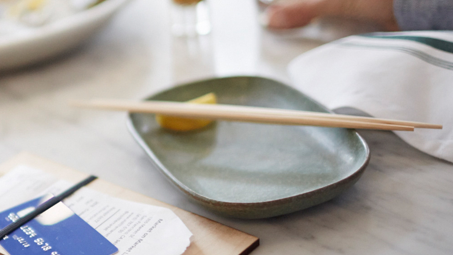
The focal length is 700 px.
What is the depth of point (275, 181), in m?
0.465
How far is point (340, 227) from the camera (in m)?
0.436
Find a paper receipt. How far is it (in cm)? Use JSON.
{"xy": [103, 213], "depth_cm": 45.8}
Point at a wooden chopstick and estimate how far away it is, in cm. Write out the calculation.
Location: (255, 113)
Edge pixels: (75, 102), (441, 127)
Size in pixels = √((441 − 75)² + (127 − 102)²) = 367 px
Real size ≈ 25.8 cm
Distance from the camera = focal length × real size ÷ size in pixels = 700 × 25.8 ÷ 367 = 49.2 cm
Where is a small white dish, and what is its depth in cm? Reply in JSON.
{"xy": [7, 43], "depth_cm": 64.9}
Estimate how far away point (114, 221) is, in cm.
45.0
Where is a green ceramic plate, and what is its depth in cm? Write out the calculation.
Location: (252, 153)
Edge pixels: (132, 131), (364, 168)
Size in pixels = √((364 − 132)² + (168 − 131)²) = 235 px
Real size ≈ 16.4 cm
Distance from the camera = focal length × real size ÷ size in pixels = 700 × 16.4 ÷ 235 = 48.9 cm
